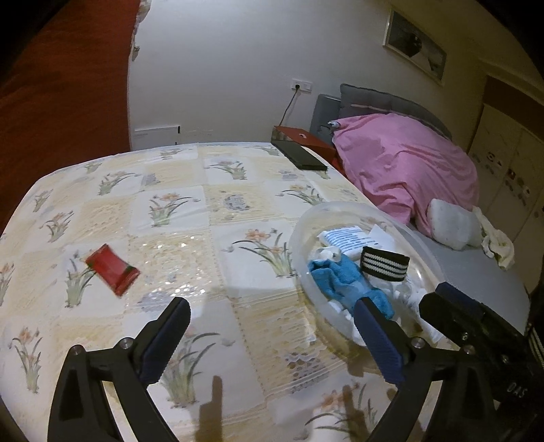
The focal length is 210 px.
Could you estimate how far the spot at pixel (311, 139) is from the camera?
Options: 138.7 cm | 275.5 cm
Answer:
138.7 cm
Are the camera and the spot at pixel (285, 131) separated by more than 190 cm?
Options: Yes | No
Answer:
No
How far apart, point to point, are the spot at pixel (423, 163) and the spot at pixel (106, 287)?
Options: 131.6 cm | 82.5 cm | 51.7 cm | 209.9 cm
Answer:
131.6 cm
whats closer to the camera the spot at pixel (106, 287) or the spot at pixel (423, 163)
Options: the spot at pixel (423, 163) | the spot at pixel (106, 287)
Answer:
the spot at pixel (106, 287)
Depth of the spot at pixel (176, 244) from the viewer?
Options: 96.2 cm | 46.6 cm | 22.6 cm | 198.7 cm
Answer:
22.6 cm
How far is the spot at pixel (197, 311) from me, looking through this camera?
Options: 10.0 cm | 31.3 cm | 17.7 cm
Answer:
17.7 cm
